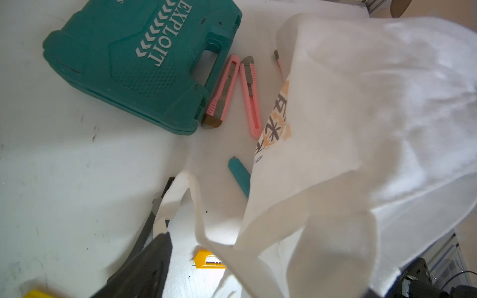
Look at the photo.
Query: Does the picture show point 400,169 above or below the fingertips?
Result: Above.
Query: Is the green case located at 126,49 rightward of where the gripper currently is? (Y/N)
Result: N.
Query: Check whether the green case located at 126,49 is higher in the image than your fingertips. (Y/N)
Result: Y.
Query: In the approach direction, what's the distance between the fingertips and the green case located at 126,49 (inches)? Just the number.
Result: 7.5
